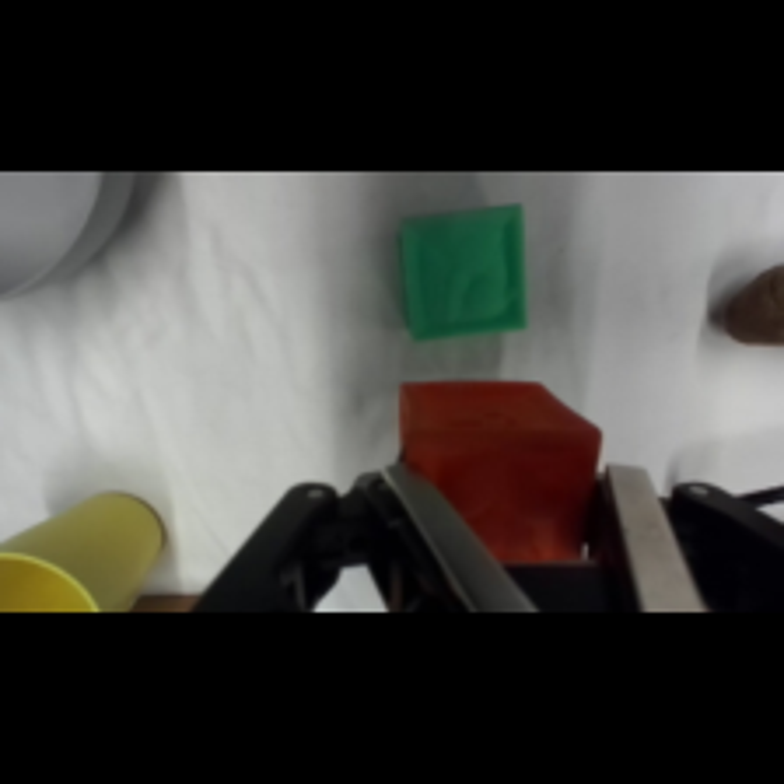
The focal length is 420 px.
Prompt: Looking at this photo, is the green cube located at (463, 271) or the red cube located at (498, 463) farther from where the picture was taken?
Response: The green cube.

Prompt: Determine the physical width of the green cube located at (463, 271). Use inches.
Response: 2.2in.

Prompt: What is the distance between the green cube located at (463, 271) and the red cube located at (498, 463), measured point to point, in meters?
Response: 0.106m.

